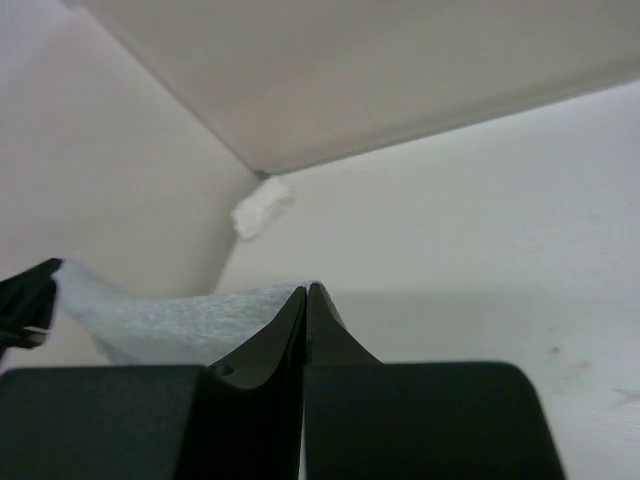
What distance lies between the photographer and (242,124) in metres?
0.99

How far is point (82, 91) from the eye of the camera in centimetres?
80.2

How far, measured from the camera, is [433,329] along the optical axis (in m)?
0.56

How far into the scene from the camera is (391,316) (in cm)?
60.8

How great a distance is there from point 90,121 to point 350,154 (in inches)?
22.03

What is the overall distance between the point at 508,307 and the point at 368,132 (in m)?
0.52

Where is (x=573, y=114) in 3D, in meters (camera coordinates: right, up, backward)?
(0.396, 0.203, -0.612)

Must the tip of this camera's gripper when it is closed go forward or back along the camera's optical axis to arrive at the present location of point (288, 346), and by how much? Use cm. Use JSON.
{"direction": "back", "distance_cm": 5.8}

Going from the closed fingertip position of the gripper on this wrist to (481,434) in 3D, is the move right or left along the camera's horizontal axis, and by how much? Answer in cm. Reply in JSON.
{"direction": "right", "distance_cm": 1.7}

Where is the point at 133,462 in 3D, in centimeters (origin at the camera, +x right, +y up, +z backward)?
(-1.4, -1.6, -2.9)

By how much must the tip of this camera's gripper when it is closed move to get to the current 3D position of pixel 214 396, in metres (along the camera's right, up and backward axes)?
(-0.005, 0.005, 0.112)

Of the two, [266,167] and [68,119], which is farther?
[266,167]

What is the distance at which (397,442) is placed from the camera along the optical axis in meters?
0.03

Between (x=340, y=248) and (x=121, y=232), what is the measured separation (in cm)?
48.2

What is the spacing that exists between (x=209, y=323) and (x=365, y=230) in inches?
22.12

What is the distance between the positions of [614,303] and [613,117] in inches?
11.69

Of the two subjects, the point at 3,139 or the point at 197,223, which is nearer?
the point at 3,139

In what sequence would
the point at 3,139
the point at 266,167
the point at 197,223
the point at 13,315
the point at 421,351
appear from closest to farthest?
the point at 13,315 → the point at 421,351 → the point at 3,139 → the point at 197,223 → the point at 266,167

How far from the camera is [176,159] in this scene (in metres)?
0.97

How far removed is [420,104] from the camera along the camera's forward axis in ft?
2.54

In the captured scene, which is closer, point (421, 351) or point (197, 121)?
point (421, 351)

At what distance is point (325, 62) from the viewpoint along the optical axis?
0.75 metres

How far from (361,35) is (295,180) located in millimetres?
395

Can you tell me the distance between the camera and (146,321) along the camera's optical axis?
23.9 cm

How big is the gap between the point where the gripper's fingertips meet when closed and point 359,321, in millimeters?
506

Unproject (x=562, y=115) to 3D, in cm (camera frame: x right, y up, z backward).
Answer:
(38.6, 20.5, -62.3)

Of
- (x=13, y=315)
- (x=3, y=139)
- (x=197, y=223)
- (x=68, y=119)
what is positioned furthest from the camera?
(x=197, y=223)
